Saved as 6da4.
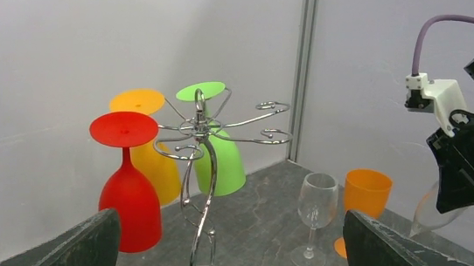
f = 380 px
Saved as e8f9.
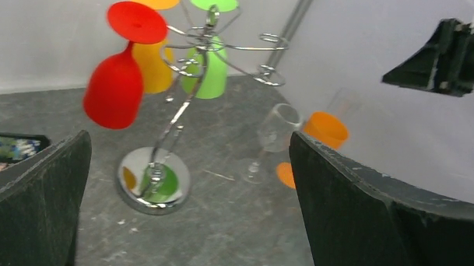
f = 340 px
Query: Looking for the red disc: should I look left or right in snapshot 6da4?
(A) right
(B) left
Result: (B) left
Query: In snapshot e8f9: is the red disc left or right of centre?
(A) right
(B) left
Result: (B) left
